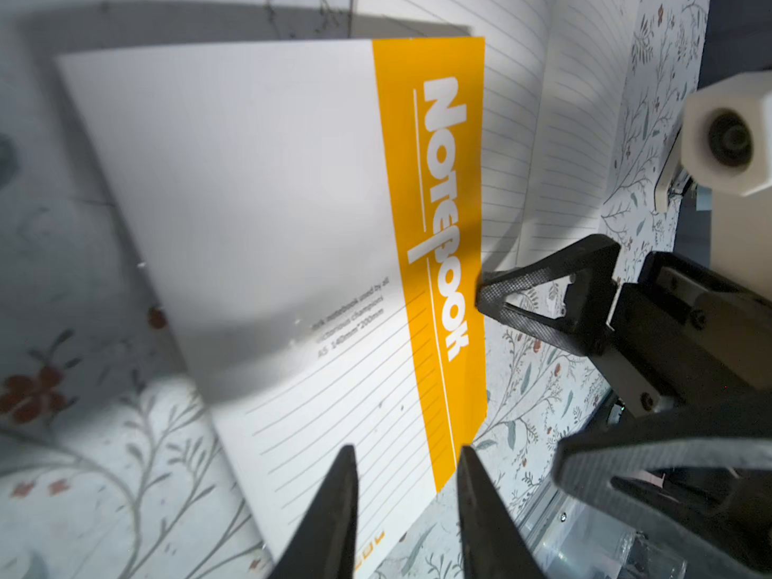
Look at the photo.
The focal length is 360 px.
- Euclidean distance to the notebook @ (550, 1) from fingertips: 22.1 cm
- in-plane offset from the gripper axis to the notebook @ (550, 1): right: 7.8 cm; up: 11.9 cm
